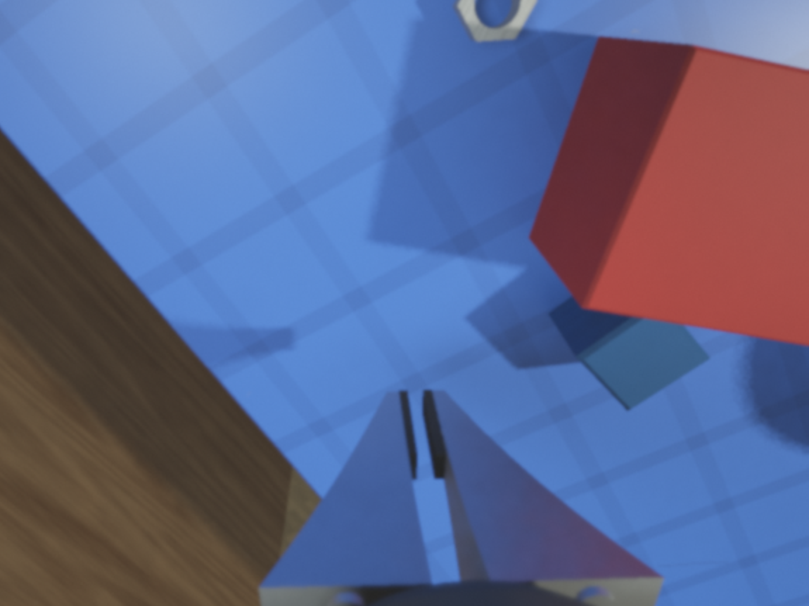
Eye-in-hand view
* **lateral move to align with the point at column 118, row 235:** left by 0.085 m
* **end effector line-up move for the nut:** right by 0.023 m, up by 0.093 m
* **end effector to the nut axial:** 0.029 m
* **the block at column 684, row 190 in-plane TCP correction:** right by 0.051 m, up by 0.059 m
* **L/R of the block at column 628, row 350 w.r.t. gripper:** right
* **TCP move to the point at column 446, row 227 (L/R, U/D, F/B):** right by 0.012 m, up by 0.035 m, forward by 0.036 m
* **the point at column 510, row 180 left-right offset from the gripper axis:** right by 0.029 m
